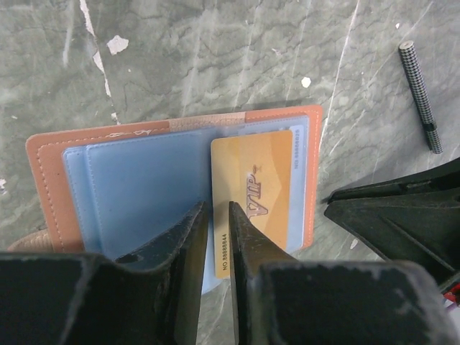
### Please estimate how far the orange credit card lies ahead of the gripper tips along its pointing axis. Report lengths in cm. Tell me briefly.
2.4cm or so.

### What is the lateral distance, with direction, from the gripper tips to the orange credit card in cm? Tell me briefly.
Maybe 1.1cm to the right.

